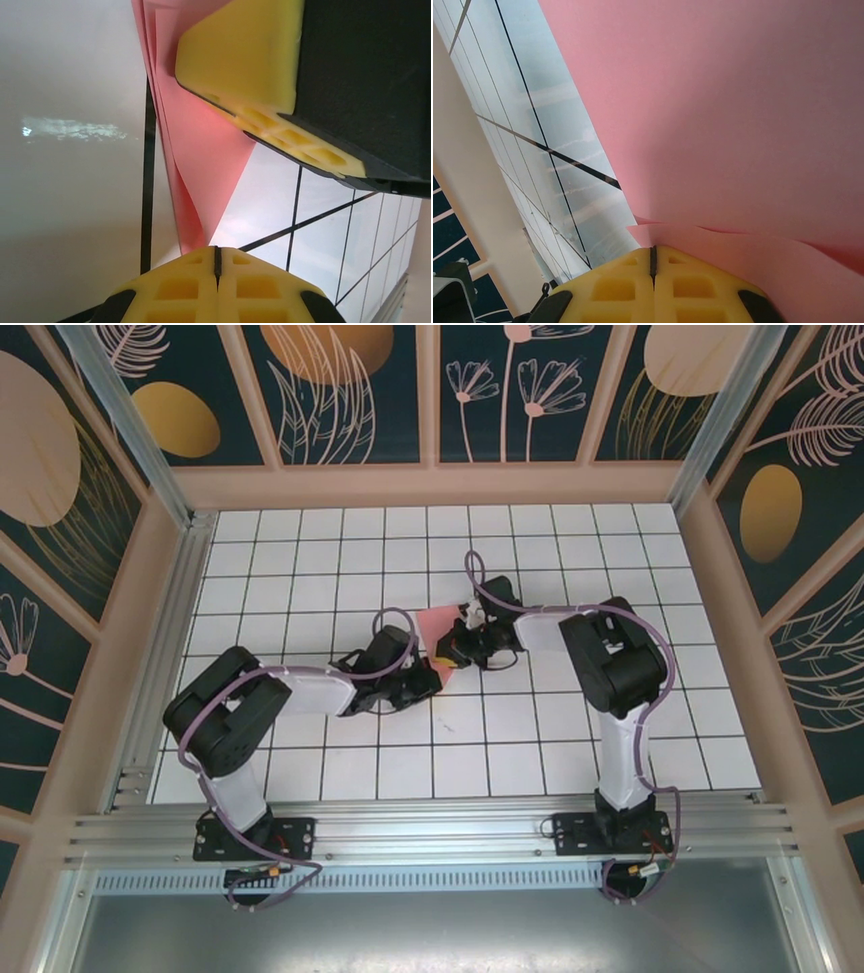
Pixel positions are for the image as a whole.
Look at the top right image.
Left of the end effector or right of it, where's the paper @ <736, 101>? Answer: Right.
